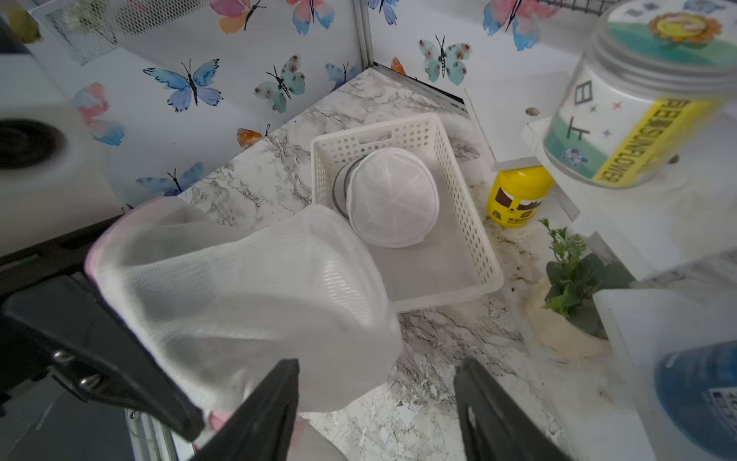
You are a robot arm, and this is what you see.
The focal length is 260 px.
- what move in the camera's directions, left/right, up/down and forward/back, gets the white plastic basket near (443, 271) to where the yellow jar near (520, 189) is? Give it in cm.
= 8.6 right, 11.4 up and 6.6 back
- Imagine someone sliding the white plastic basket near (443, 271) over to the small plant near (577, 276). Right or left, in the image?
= right
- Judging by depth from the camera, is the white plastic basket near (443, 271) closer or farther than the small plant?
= farther
